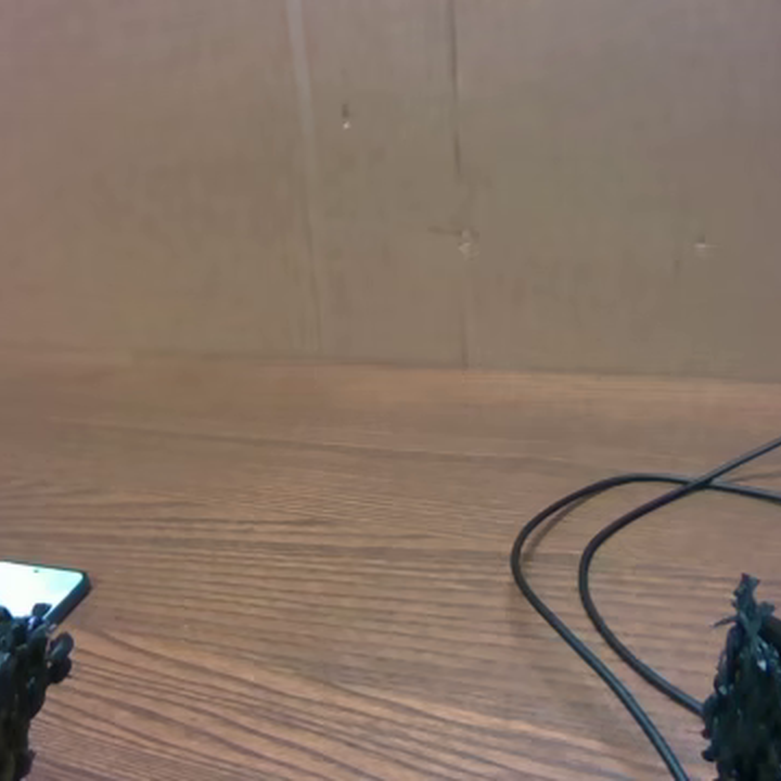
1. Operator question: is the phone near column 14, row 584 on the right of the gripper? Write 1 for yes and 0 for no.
0
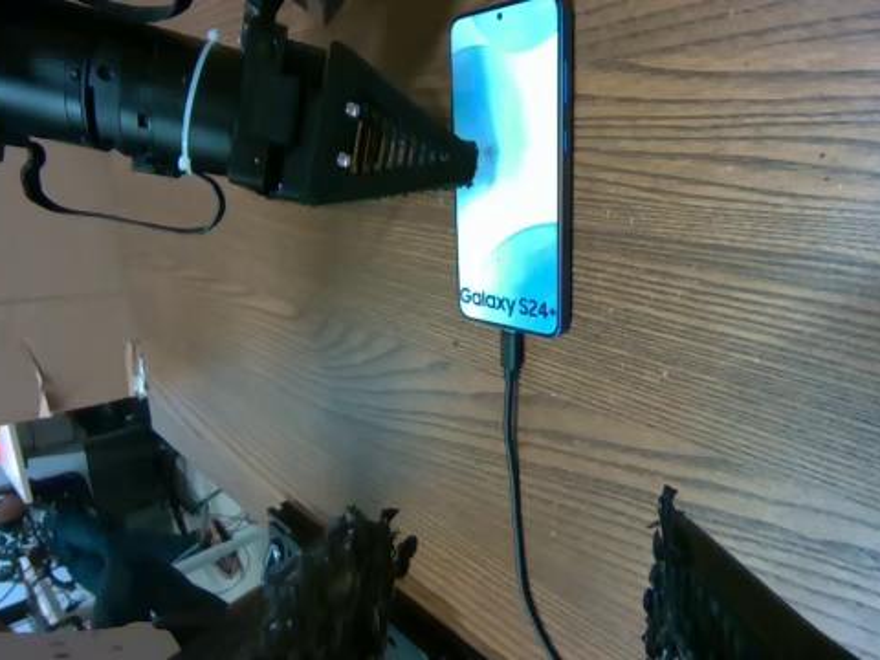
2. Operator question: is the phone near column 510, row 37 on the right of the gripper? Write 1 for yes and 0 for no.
0
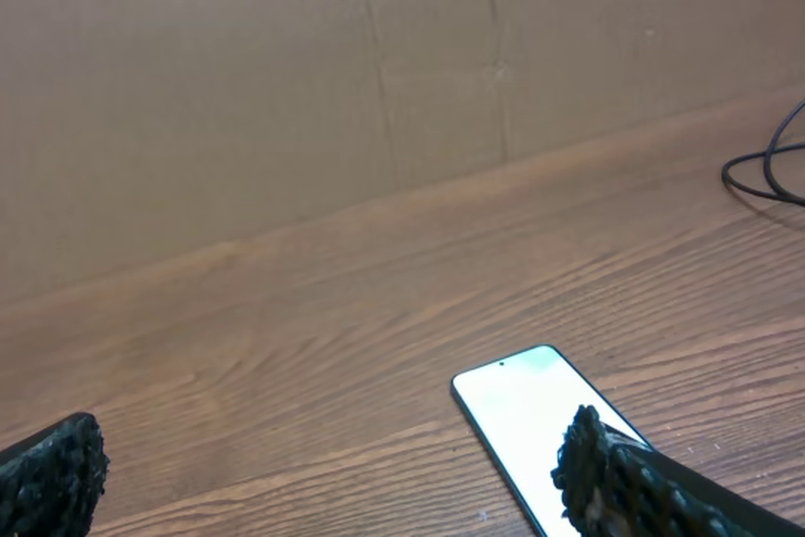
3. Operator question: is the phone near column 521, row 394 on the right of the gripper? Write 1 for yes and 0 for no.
1
